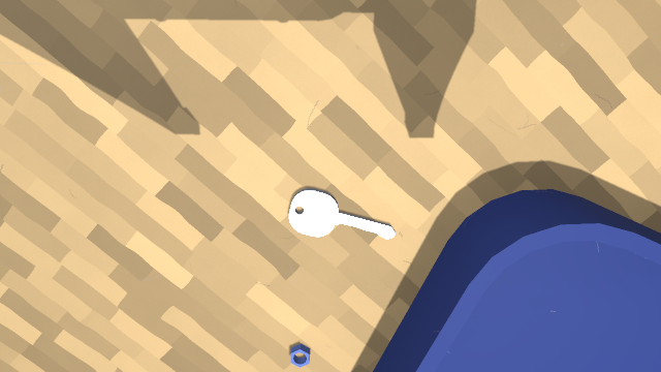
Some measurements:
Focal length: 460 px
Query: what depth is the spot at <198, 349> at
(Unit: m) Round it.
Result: 0.24 m
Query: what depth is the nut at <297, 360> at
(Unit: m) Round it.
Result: 0.24 m
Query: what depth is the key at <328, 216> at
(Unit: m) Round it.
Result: 0.22 m
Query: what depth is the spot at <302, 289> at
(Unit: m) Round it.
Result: 0.23 m
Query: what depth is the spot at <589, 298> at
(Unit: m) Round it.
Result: 0.22 m
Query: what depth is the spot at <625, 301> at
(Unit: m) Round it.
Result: 0.22 m
